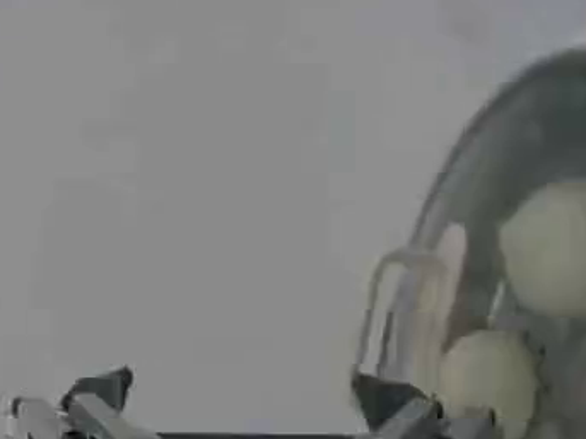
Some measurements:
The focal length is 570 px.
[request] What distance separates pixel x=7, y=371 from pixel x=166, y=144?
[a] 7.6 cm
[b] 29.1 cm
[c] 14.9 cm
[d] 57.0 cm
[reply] [b]
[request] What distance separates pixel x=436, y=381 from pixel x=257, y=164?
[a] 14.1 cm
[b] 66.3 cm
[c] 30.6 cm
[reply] [c]
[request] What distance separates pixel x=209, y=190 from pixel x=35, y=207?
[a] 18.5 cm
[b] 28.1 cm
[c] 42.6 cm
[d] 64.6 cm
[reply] [a]
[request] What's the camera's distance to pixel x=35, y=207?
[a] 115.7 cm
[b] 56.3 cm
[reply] [b]
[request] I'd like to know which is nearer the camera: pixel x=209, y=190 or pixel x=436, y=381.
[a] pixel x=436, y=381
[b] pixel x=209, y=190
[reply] [a]
